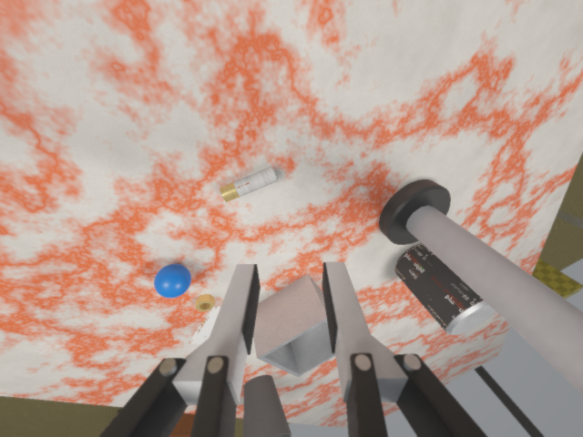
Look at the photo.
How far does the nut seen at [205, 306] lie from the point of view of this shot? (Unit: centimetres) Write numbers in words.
twenty-eight centimetres
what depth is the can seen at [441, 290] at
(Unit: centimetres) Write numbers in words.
twenty-nine centimetres
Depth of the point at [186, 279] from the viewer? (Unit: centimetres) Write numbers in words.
twenty-two centimetres
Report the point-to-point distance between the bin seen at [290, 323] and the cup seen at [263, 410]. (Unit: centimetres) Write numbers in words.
twenty-six centimetres
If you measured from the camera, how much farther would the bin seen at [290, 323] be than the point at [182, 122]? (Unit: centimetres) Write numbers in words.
eleven centimetres
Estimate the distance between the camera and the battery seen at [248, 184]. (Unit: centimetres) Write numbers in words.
nineteen centimetres
